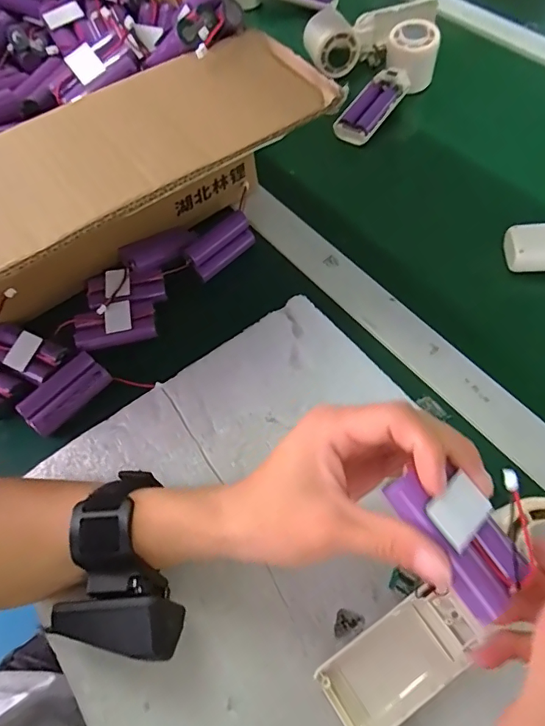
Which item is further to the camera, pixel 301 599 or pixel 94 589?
pixel 301 599

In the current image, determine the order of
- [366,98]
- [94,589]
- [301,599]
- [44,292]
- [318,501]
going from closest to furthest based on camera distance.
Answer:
[318,501]
[94,589]
[301,599]
[44,292]
[366,98]

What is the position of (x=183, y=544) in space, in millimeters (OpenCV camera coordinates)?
(-46, 93, 250)

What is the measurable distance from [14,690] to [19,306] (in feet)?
1.06

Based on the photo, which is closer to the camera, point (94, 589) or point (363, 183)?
point (94, 589)

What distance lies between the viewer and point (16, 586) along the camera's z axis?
270 millimetres

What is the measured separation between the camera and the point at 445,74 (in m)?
0.67

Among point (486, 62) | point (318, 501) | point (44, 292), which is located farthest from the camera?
point (486, 62)

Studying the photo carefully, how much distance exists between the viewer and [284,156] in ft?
1.66

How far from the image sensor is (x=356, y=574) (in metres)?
0.30

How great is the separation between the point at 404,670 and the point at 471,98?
73.5cm

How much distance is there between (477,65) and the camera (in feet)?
2.18

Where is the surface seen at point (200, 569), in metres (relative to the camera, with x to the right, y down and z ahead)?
(-0.044, 0.127, 0.299)

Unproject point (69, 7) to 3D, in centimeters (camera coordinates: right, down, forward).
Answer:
(-17.0, -29.9, 40.8)

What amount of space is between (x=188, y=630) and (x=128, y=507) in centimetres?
8.9

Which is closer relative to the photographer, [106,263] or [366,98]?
[106,263]

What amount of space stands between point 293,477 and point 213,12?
0.32m

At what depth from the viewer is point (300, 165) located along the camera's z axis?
0.52 metres

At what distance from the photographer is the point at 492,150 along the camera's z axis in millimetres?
776

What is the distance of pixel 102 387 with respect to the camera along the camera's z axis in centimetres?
37.8

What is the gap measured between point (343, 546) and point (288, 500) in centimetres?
3.3

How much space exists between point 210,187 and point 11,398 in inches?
9.77

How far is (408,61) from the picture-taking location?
549 mm
